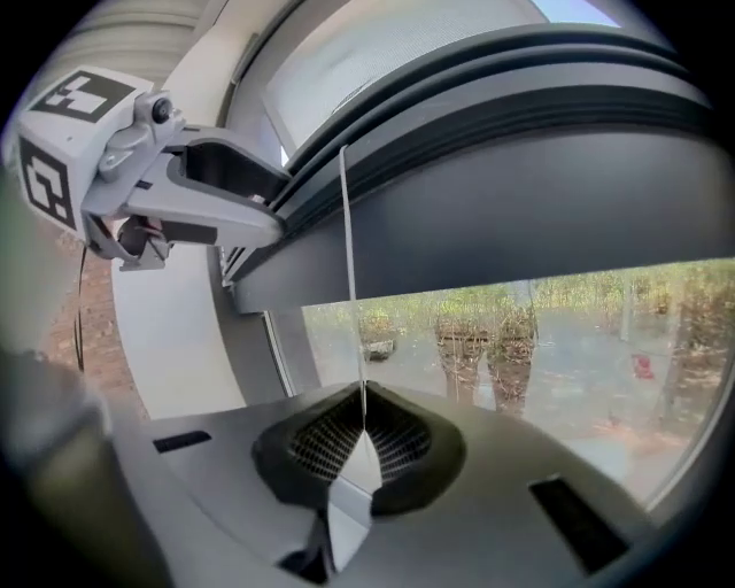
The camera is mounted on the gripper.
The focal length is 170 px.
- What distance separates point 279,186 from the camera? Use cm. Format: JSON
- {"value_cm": 11.7}
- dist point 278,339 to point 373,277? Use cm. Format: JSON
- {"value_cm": 45.3}
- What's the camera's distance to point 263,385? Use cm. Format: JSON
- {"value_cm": 41.5}
